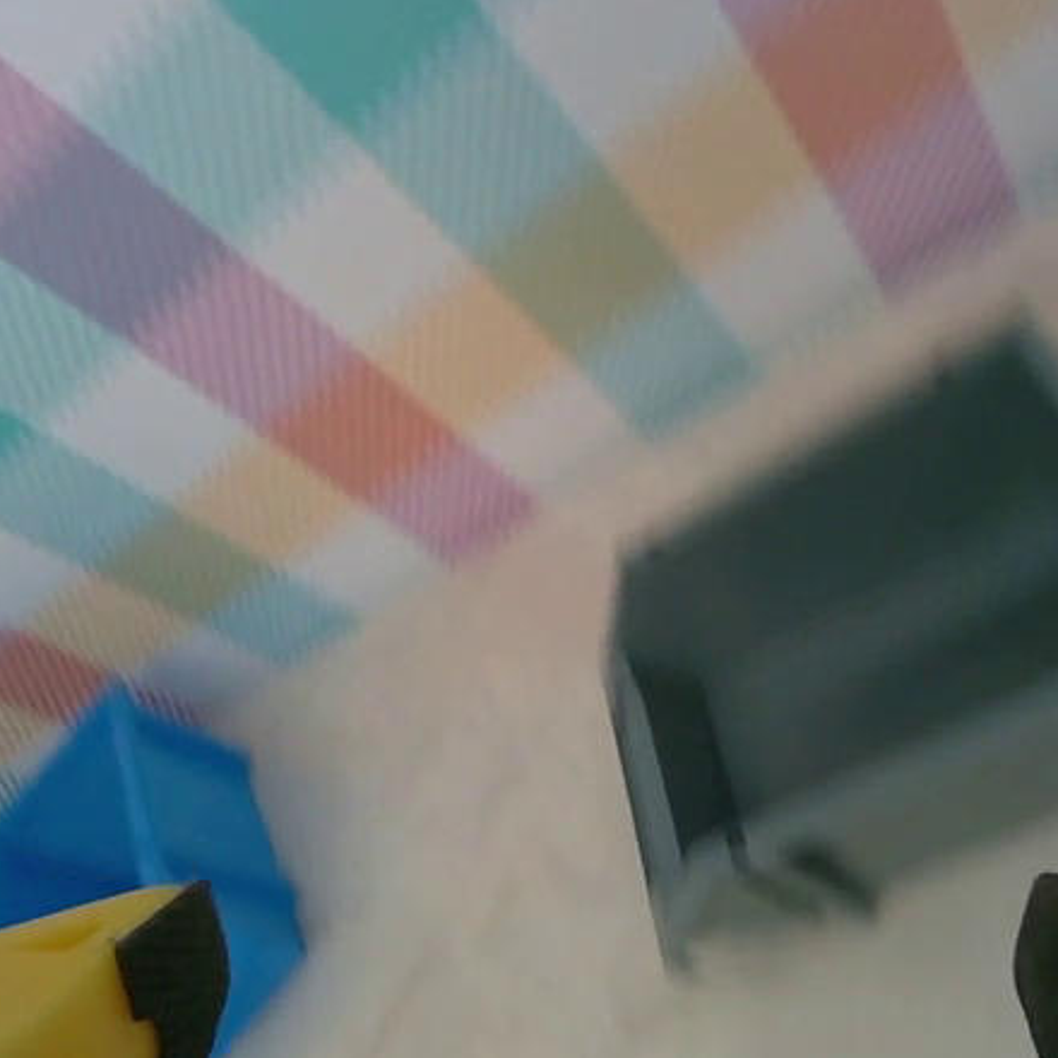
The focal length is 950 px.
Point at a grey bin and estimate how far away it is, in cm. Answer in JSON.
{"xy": [960, 621], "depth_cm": 43.2}
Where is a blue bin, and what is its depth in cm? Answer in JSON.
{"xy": [143, 801], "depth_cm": 56.6}
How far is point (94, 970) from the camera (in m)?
0.073
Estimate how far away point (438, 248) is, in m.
0.508
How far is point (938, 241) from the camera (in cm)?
55.6
